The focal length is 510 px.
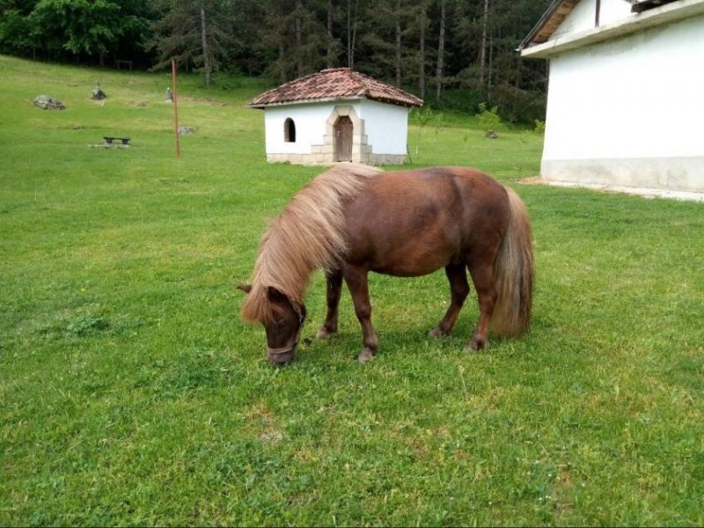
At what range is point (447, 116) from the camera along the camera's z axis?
41750 millimetres

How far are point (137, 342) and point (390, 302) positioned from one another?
8.48 ft

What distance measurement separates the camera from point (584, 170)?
14117mm

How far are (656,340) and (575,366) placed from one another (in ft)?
3.17

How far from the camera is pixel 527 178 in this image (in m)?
15.9

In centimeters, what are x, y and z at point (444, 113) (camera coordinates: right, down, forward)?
(787, -1280, 4328)

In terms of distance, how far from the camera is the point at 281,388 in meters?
3.68

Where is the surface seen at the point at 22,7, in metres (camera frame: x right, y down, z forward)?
(-33.50, -26.08, 51.88)

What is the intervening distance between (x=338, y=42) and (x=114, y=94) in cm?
1942

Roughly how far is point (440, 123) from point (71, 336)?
32.9 m

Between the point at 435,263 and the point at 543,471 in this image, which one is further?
the point at 435,263

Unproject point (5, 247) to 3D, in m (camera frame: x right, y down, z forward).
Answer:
(-5.60, -0.26, 8.25)

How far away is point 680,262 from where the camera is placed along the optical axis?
257 inches

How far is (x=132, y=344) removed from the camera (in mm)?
4539

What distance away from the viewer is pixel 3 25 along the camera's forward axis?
4875cm

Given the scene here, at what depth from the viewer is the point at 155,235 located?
9.04 meters

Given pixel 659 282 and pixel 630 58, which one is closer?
pixel 659 282

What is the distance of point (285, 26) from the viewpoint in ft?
148

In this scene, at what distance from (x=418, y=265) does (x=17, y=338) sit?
378 centimetres

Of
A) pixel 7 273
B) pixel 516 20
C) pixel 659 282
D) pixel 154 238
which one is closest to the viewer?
pixel 659 282

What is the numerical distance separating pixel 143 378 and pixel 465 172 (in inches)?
119

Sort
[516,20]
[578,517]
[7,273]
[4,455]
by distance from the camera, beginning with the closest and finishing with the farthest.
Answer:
[578,517] → [4,455] → [7,273] → [516,20]

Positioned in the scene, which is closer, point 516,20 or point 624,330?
point 624,330
